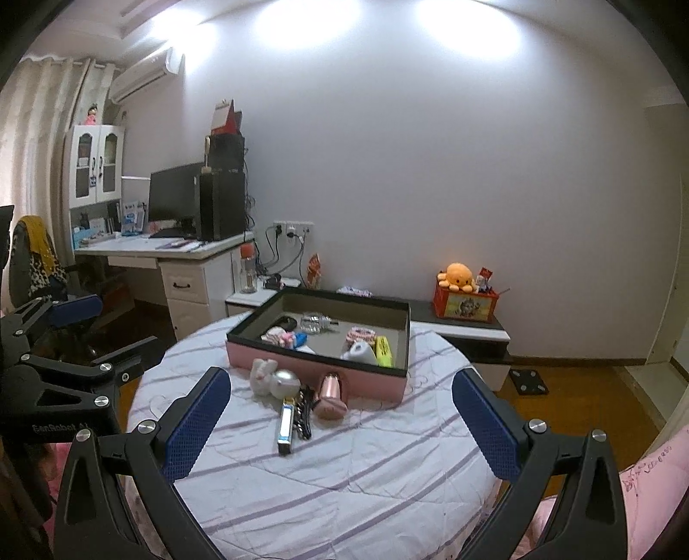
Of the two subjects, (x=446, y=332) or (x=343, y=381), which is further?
(x=446, y=332)

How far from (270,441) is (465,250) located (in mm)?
1389

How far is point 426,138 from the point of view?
1.167 metres

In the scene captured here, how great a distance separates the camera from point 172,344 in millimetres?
1539

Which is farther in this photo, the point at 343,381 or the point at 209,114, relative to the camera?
the point at 209,114

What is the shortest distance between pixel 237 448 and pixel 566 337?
207.3 cm

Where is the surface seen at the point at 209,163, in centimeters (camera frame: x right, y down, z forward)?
(-66.5, -67.3, 112.2)

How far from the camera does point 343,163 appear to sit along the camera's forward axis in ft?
4.246

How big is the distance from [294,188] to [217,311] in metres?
0.783

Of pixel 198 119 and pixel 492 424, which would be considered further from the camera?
pixel 198 119

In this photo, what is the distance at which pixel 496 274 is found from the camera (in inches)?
53.15

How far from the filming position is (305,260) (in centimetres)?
152.6

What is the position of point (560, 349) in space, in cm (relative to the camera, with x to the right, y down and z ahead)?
(161.0, 39.2, 140.4)

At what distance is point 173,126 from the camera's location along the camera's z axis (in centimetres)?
134.2

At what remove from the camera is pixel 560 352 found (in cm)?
141.2

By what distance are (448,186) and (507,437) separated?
143.0 cm

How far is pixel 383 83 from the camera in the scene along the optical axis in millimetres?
1086
